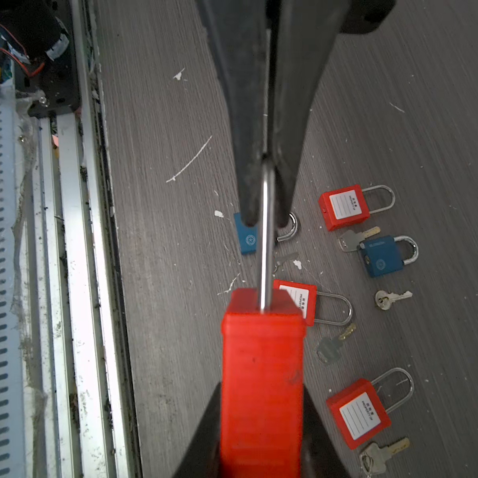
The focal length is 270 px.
[request] Lateral shift needed to align the end effector with the blue padlock at 381,254 in mm? Roughly is fine. Reply in plain English.
[reply] Centering the tool tip on the blue padlock at 381,254 calls for a sideways translation of 136 mm right.
[request] which way to nudge the arm for the red padlock at 344,208, left or right
Reply in plain English.
[reply] Relative to my fingers, the red padlock at 344,208 is on my right.
[request] Should you shift left or right to be lined up with the key at 349,241? Reply in plain English.
[reply] Relative to my fingers, the key at 349,241 is on my right.
[request] How far is the key at 349,241 from me, looking through this camera in mm? Roughly is fine. Reply in plain English.
[reply] The key at 349,241 is at a depth of 309 mm.
[request] Would the hand remain short of the blue padlock at 381,254 following a 390 mm forward move along its axis? Return a boolean.
[reply] False
[request] how far in front of the tool tip is the red padlock at 344,208, along the approach
Measure in mm. Roughly is fine. Reply in plain English.
[reply] The red padlock at 344,208 lies ahead of the gripper tips, along the gripper axis, by 218 mm.
